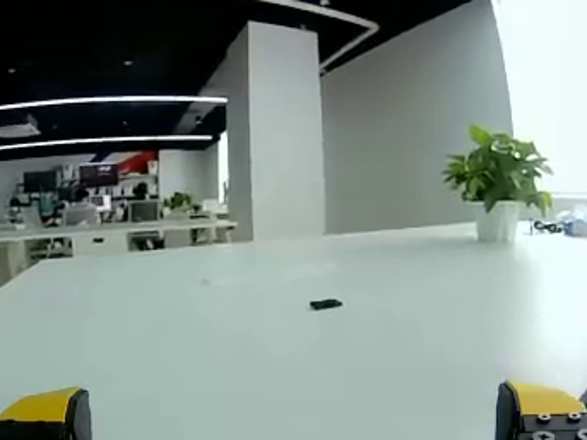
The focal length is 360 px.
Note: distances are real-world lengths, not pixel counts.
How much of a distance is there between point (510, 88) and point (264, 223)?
2.12 metres

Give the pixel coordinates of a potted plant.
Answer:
[500, 175]

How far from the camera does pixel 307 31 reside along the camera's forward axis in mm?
2943

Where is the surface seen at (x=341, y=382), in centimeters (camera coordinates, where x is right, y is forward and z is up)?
(3.9, 27.1, -13.1)

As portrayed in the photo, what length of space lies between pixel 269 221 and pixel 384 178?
1205 millimetres

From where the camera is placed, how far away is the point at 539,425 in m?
0.07

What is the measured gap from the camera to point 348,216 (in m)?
3.83

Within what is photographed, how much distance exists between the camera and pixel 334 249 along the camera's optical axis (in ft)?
3.33

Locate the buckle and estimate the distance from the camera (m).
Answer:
[322,303], 0.483 m

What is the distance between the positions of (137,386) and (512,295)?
19.35 inches

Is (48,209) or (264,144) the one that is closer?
(264,144)

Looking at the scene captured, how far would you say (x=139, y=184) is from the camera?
4199 mm

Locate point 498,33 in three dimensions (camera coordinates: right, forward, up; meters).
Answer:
(1.492, 2.058, 1.348)

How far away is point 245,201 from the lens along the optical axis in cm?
288.7

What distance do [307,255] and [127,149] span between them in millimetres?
4455

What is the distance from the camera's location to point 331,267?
74.0 cm

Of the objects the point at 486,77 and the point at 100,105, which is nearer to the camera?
the point at 486,77

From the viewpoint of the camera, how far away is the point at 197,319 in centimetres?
44.1

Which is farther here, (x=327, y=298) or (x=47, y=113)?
(x=47, y=113)
